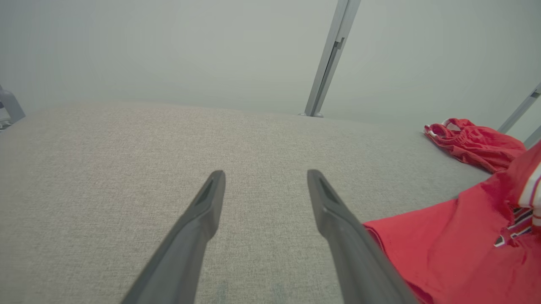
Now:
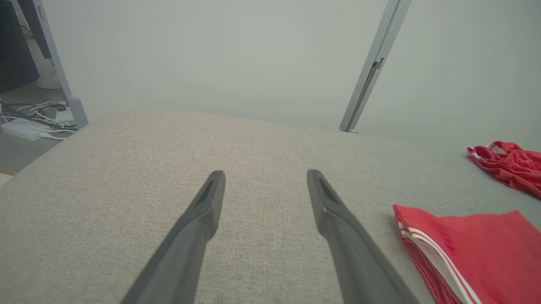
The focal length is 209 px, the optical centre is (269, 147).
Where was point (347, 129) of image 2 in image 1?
[312, 113]
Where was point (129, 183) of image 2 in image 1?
[47, 192]
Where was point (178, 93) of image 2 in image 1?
[126, 81]
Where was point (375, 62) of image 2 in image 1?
[336, 42]
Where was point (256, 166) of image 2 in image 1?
[202, 160]
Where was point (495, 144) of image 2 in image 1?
[450, 121]
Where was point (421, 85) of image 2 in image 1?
[382, 65]
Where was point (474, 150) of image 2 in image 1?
[430, 128]
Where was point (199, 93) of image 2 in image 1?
[150, 80]
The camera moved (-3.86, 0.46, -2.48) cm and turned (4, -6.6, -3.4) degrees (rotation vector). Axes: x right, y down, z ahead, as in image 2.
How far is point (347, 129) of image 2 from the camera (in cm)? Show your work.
Match in image 1: (312, 113)
Lens distortion: small
Without the rotation = (312, 113) rotated by (-4, 6.6, 3.4) degrees = (339, 130)
Disparity in x = 339 - 347 = -8 px, too small to triangulate
Depth by eye ~ 81.2 cm
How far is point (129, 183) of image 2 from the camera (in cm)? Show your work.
Match in image 1: (47, 192)
Lens distortion: too large to triangulate
Depth by eye ~ 25.6 cm
